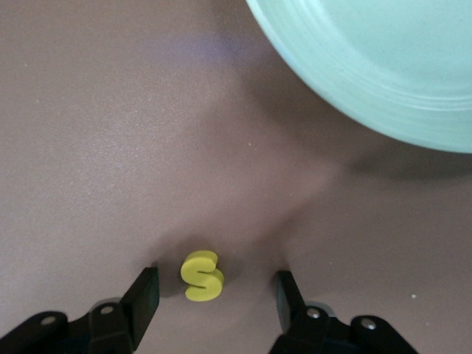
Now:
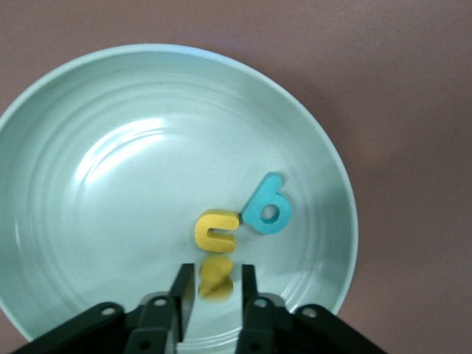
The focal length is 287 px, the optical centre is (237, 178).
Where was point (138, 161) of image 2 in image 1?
out of view
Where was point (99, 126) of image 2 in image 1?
out of view
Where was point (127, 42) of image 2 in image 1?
out of view
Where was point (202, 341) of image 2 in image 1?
out of view
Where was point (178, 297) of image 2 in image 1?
on the gripper
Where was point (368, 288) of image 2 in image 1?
out of view
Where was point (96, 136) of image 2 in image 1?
out of view
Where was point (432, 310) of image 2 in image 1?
out of view
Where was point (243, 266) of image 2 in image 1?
on the gripper
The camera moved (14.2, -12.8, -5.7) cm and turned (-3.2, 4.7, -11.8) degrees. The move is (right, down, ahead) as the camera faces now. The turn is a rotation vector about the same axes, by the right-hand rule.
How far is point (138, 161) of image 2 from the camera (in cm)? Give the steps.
In image 1: out of view, so can't triangulate
Depth by eye ≈ 16.0 cm
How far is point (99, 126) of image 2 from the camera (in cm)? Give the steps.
In image 1: out of view, so can't triangulate
Depth by eye ≈ 15.4 cm
